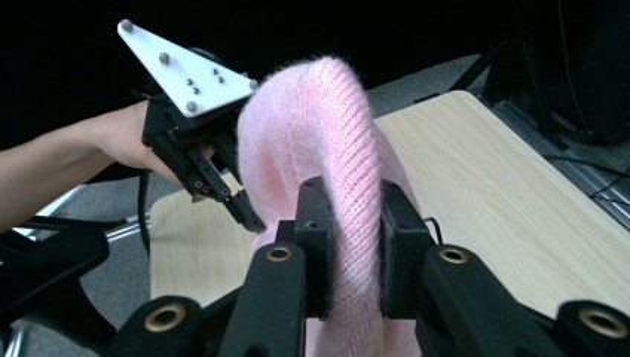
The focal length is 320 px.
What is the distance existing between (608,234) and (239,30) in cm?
101.8

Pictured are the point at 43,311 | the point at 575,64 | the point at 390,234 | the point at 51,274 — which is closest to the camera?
the point at 390,234

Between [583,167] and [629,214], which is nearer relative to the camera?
[629,214]

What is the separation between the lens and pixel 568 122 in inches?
52.35

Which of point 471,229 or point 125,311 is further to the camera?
point 125,311

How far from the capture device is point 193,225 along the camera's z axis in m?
0.50

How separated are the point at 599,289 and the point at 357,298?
430 millimetres

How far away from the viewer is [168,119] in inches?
9.92

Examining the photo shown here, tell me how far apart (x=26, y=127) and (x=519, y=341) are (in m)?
1.35

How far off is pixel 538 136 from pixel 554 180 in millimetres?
1094

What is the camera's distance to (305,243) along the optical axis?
2.97 inches

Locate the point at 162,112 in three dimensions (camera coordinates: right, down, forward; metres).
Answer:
(-0.118, -0.051, 0.249)

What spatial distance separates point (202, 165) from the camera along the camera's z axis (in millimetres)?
261

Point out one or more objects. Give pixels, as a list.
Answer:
- hat [327, 125]

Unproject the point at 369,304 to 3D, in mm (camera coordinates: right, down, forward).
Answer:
(13, 31, 79)

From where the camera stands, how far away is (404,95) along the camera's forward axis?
1567 mm

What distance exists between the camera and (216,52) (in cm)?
104.5

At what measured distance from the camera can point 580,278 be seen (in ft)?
1.21
